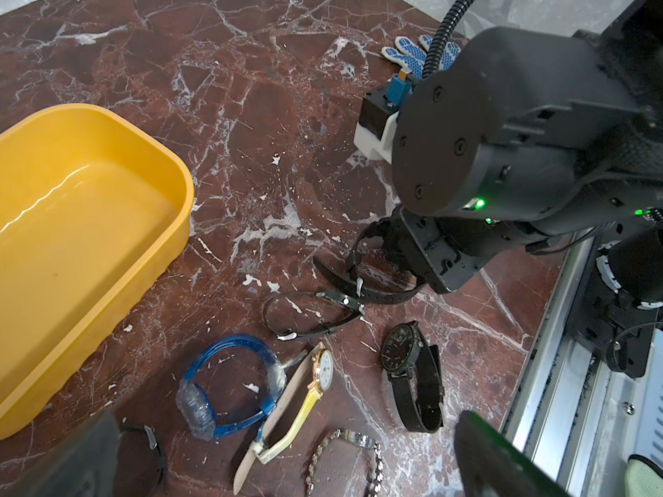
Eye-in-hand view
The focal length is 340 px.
In the camera's view, should the gripper head left or right to get from the perforated black strap at (377, 295) to the translucent blue plastic watch at (225, 389)?

left

One person says the translucent blue plastic watch at (225, 389) is left of the perforated black strap at (377, 295) in the camera view; another says right. Which word did the mistaken person use: right or left?

right

